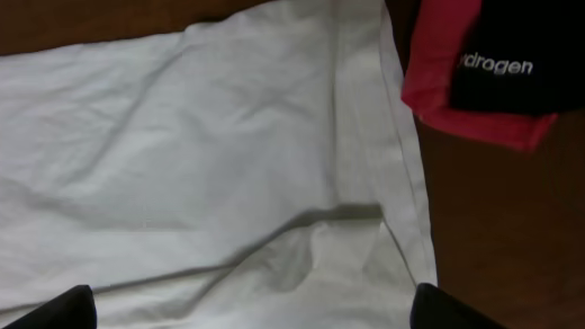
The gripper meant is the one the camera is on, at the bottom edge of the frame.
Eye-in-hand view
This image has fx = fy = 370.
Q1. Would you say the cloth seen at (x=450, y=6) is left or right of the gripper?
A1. Right.

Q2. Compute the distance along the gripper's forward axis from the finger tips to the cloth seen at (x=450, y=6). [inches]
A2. Roughly 7.6 in ahead of the tips.

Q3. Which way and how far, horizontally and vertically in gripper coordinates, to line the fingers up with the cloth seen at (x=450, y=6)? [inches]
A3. Go 5.1 in right and 3.0 in up.

